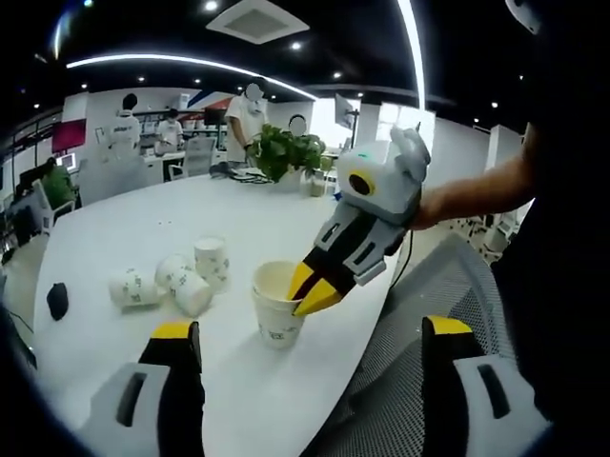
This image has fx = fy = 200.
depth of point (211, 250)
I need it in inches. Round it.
11 in
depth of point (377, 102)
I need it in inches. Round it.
189 in
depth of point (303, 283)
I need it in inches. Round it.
8 in
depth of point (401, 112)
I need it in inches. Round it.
180 in
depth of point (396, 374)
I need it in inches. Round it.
9 in
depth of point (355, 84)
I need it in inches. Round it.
163 in
